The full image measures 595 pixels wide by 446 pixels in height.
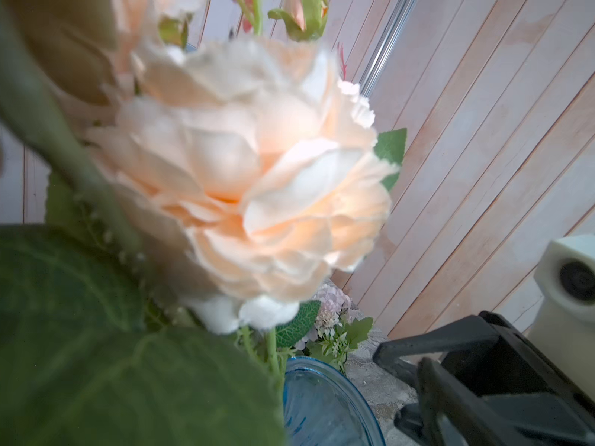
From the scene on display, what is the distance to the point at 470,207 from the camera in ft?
2.11

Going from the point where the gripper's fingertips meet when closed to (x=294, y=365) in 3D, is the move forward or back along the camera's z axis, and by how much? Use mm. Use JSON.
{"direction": "forward", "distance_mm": 105}

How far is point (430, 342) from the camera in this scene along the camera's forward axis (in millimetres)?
162

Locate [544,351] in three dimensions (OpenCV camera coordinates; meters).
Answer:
(0.152, 0.074, 0.155)

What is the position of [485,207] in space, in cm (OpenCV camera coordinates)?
(46.0, -3.5, 62.3)

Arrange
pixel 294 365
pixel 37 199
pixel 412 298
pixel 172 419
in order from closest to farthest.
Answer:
pixel 172 419 < pixel 294 365 < pixel 37 199 < pixel 412 298

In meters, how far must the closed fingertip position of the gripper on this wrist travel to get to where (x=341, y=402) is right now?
0.15

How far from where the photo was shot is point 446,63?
2.173ft

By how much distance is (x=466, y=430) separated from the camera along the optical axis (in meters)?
0.07

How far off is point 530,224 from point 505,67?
342mm

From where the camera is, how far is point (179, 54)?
50mm

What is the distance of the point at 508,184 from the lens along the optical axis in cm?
59.7

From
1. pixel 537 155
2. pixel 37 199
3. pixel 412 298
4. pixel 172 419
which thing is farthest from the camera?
pixel 412 298

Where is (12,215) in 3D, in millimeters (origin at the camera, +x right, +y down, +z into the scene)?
(-462, -11, 394)

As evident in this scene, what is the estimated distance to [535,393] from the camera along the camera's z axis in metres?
0.14

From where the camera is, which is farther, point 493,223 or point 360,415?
point 493,223

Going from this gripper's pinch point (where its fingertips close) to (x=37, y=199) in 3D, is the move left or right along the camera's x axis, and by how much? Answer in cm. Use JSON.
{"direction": "left", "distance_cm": 42.9}

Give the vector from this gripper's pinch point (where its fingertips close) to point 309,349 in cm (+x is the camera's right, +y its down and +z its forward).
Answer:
(2.1, 13.4, 29.7)

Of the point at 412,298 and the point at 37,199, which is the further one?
the point at 412,298

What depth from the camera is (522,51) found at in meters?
0.58

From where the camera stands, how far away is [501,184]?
1.986ft

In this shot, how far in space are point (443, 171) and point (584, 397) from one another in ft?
2.05

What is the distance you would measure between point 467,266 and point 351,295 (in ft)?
1.12

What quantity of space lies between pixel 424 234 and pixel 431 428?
696mm

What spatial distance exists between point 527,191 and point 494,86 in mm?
242

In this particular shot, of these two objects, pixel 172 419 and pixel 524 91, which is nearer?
pixel 172 419

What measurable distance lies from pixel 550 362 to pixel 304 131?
0.20 meters
